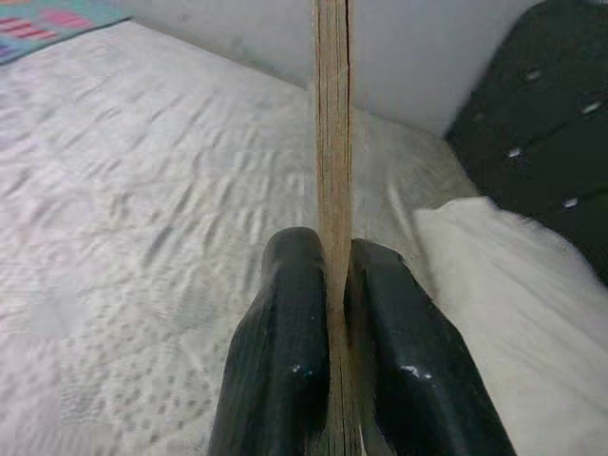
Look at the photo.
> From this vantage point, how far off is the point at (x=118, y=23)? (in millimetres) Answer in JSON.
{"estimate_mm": 1184}
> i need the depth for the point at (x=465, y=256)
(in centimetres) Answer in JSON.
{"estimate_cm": 65.5}
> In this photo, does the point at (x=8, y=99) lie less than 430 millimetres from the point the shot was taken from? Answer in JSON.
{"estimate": false}
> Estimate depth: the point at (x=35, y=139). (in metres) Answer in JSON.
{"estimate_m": 0.649}
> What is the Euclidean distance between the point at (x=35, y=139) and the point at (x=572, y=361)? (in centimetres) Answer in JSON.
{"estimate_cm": 86.6}
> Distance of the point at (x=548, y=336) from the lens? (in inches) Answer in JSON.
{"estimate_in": 19.7}
